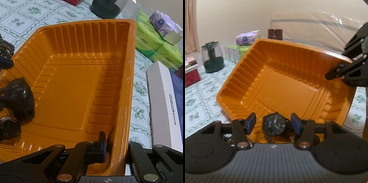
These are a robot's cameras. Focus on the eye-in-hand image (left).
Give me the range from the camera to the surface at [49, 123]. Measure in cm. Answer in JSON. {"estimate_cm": 19.8}
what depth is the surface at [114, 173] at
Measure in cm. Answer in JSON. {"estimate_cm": 8.2}
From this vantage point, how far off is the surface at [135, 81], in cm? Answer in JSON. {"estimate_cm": 39.7}
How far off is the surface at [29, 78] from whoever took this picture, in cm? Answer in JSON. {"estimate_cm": 25.4}
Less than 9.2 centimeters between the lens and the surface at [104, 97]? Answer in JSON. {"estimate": false}
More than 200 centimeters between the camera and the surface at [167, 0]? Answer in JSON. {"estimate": false}
